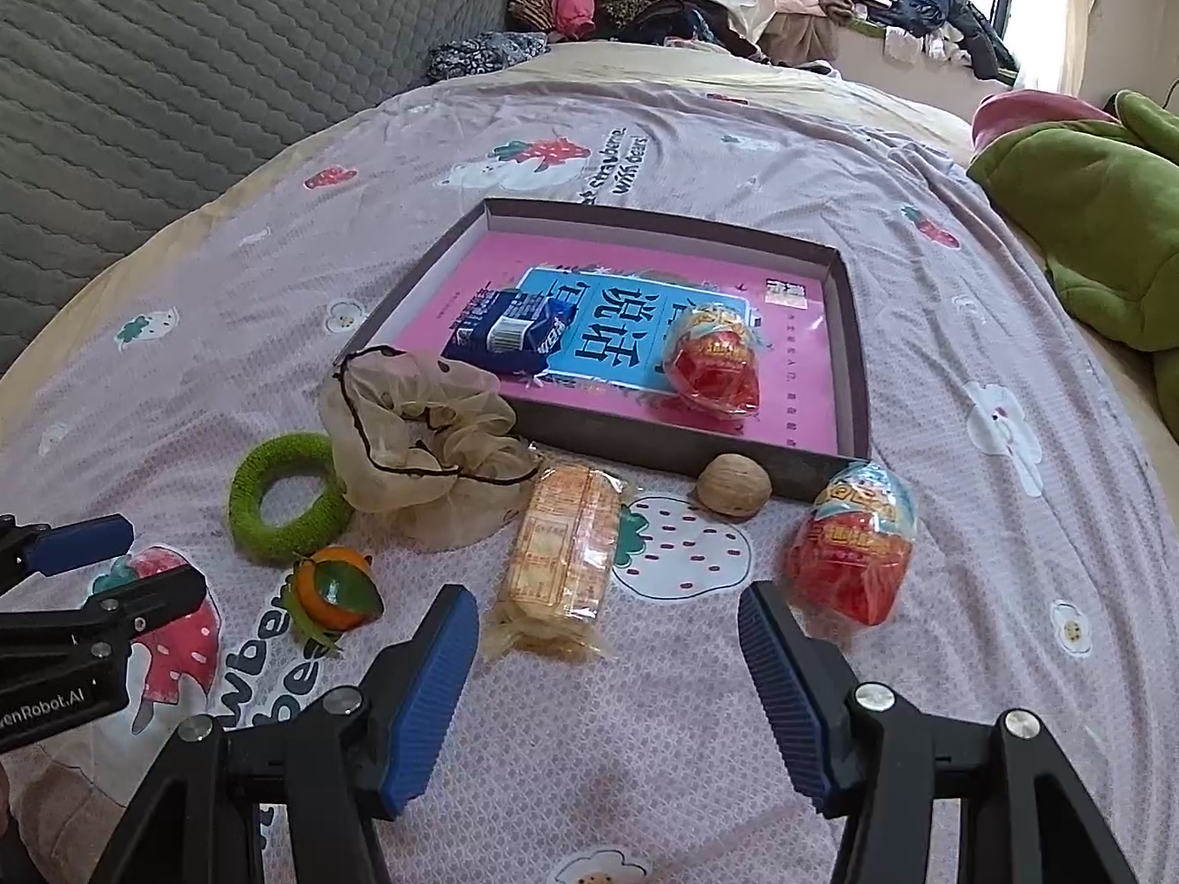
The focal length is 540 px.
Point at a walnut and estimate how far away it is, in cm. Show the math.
Location: (733, 485)
Opposite edges: (700, 473), (768, 501)
Size in the image = √((768 − 700)² + (501 − 473)²) = 74 px
Physical size ≈ 3.5 cm
Distance from the camera = focal length × physical size / size in the image = 540 × 3.5 / 74 = 25.5 cm
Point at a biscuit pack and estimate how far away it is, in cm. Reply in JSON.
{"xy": [566, 544], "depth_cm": 20.5}
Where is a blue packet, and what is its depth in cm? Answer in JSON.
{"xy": [513, 331], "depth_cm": 29.9}
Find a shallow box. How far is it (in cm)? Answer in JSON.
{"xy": [853, 344], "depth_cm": 30.7}
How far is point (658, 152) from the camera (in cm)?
54.6
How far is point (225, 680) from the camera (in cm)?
17.6
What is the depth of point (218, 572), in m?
0.215
